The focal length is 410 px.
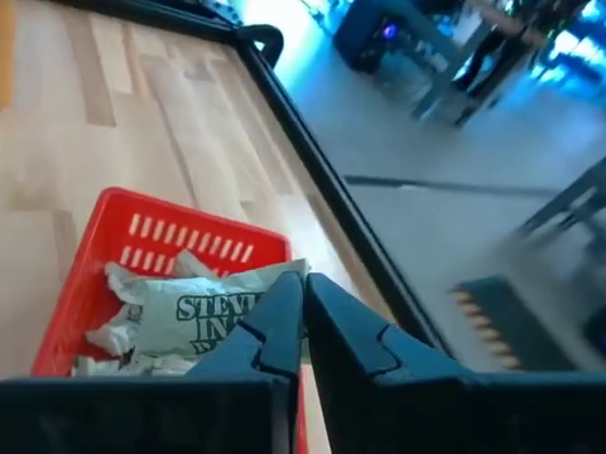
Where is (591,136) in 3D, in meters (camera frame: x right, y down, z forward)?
(2.683, -0.844, 4.016)

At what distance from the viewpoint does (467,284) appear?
195.3cm

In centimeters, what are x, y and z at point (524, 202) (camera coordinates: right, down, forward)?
(152.5, -17.1, 295.4)

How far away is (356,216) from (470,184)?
2.588 metres

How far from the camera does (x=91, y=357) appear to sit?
20.1cm

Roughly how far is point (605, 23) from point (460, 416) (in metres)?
4.945

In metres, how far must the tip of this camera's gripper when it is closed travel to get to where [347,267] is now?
0.250

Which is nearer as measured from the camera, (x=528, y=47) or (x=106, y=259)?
(x=106, y=259)

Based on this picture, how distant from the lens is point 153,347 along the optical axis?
0.102 m

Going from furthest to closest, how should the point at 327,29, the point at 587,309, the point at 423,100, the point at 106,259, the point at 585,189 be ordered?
1. the point at 327,29
2. the point at 423,100
3. the point at 585,189
4. the point at 587,309
5. the point at 106,259

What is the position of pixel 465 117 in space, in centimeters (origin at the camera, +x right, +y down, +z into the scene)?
(138.2, -93.8, 362.5)

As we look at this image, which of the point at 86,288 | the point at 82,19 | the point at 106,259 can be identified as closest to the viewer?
the point at 86,288

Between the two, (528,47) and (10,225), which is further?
(528,47)

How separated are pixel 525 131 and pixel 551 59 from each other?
73.5 centimetres

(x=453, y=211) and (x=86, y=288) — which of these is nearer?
(x=86, y=288)

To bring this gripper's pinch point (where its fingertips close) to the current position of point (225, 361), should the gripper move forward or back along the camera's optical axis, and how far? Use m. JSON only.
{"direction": "back", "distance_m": 0.047}

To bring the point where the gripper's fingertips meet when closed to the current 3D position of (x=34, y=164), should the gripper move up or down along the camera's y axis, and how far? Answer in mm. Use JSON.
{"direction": "up", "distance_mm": 61}

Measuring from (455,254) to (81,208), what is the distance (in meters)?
2.037

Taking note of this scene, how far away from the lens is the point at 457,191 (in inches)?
102.39

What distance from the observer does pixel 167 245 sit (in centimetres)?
24.3

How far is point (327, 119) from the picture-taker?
2.453m

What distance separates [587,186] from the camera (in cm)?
248.1

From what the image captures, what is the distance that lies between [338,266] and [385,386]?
11.74 inches

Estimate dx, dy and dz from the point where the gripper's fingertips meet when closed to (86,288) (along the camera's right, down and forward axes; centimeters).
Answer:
(-10.8, 1.2, 8.3)

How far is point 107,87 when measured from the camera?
365 mm

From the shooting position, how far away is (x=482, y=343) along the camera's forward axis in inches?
67.29

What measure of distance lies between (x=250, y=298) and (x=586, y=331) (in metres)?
2.533
